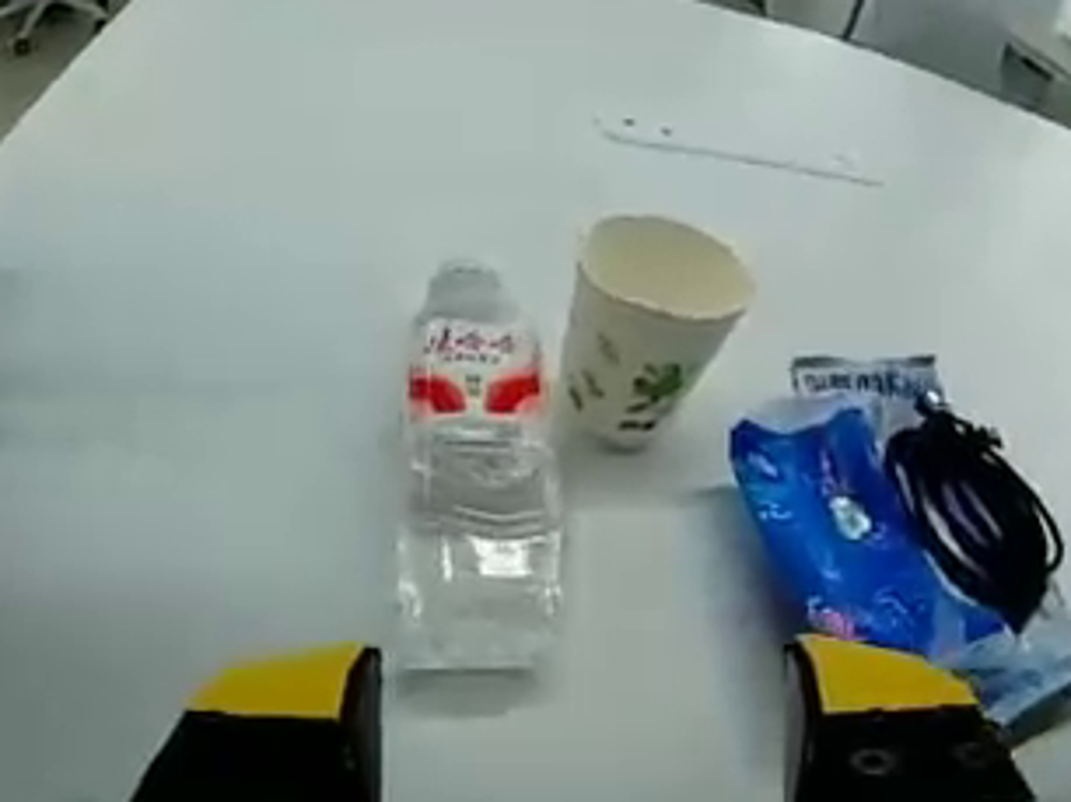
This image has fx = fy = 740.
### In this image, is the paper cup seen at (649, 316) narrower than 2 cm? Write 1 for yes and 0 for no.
0

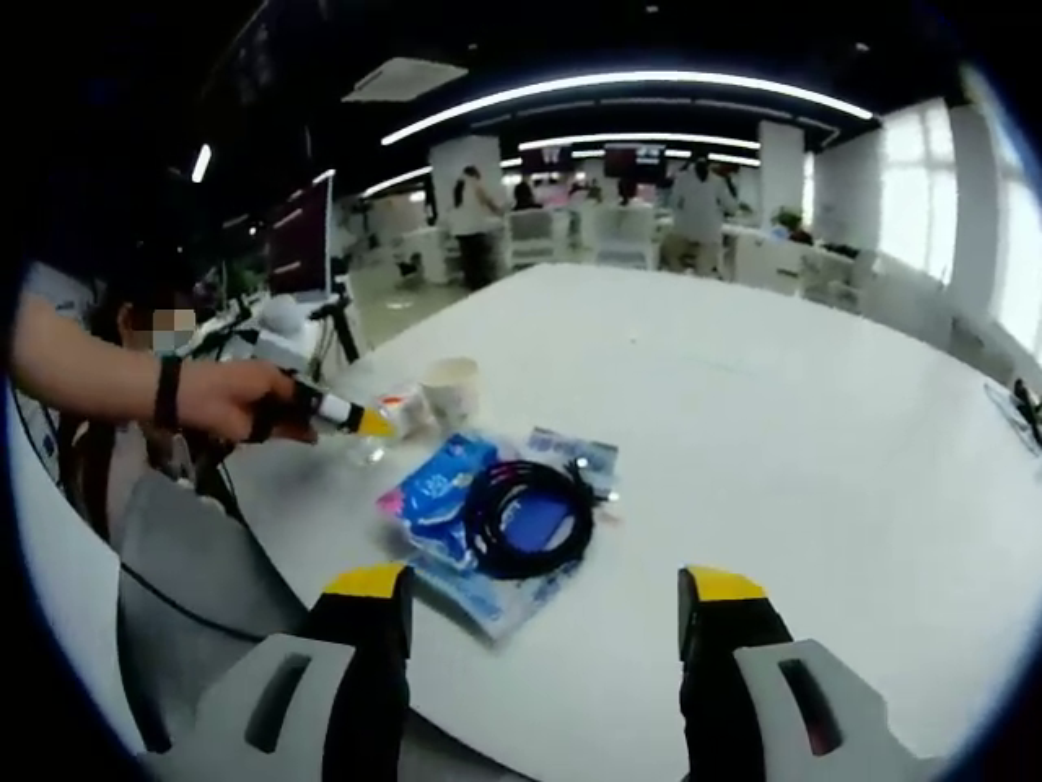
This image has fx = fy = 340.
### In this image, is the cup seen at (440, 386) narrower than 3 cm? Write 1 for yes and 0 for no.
0

